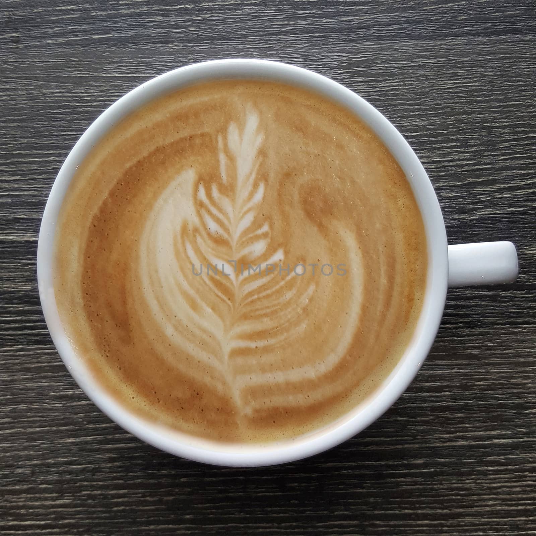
Prompt: To pick up the white coffee mug, how wide is it across?
A. 280 mm
B. 103 mm
C. 170 mm
D. 63 mm
Response: B

Prompt: What's the grasp width for the coffee?
A. 93 mm
B. 158 mm
C. 55 mm
Response: A

Prompt: Jaw opening for the mug handle?
Response: 11 mm.

